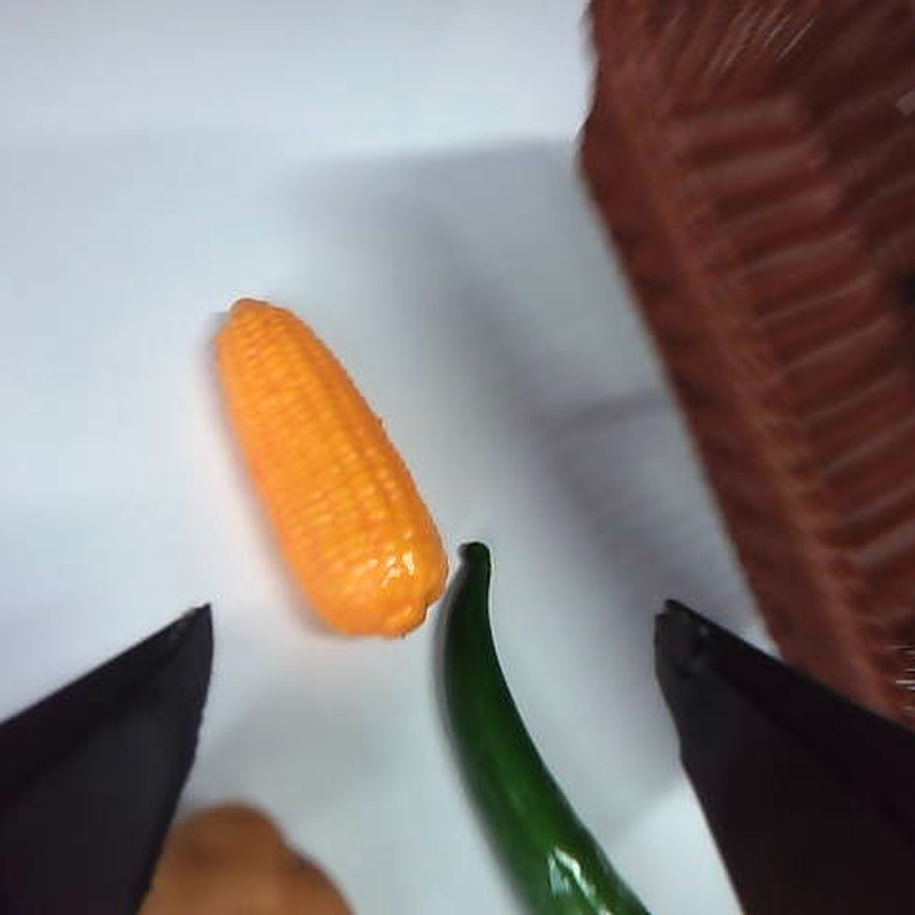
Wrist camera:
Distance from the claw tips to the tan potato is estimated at 11.1 cm.
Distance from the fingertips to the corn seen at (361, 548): 13.8 cm.
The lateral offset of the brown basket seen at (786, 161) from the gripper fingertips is 14.5 cm to the right.
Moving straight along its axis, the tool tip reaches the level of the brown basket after 26.7 cm.
